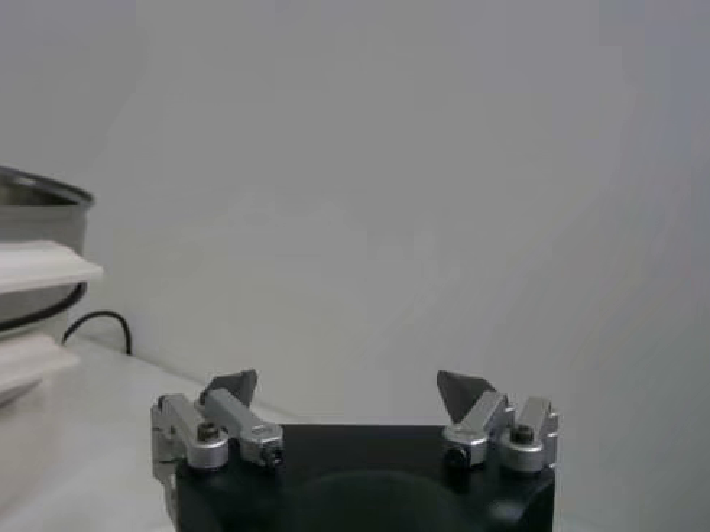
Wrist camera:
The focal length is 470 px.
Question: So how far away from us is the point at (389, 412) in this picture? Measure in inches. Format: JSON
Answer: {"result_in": 20.7}

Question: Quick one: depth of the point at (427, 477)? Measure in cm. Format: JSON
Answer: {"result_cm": 14.0}

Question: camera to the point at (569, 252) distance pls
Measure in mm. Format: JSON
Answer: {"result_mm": 461}

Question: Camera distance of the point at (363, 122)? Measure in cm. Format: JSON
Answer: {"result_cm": 51.3}

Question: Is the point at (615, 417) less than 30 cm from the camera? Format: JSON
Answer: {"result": false}

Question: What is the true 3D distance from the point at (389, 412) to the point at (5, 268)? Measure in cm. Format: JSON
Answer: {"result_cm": 40.2}

